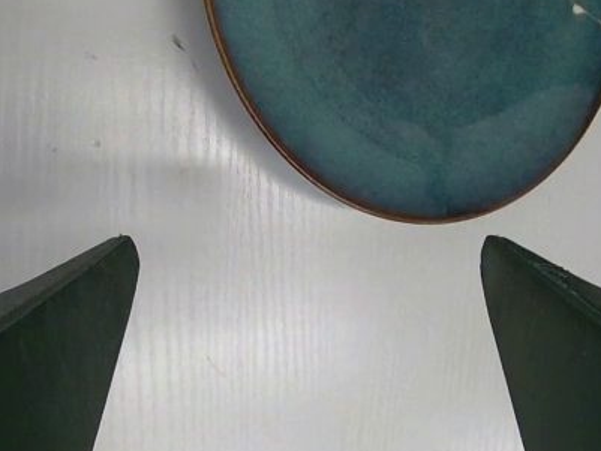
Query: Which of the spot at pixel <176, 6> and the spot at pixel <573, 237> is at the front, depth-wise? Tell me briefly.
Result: That would be the spot at pixel <176, 6>.
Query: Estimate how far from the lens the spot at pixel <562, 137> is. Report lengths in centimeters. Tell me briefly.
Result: It's about 27.9 cm away.
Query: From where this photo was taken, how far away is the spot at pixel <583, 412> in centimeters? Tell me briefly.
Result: Maybe 9.5 cm.
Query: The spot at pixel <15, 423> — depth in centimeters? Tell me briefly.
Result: Close to 9.4 cm.
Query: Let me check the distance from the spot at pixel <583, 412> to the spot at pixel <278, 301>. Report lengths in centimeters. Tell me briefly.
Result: Roughly 17.9 cm.
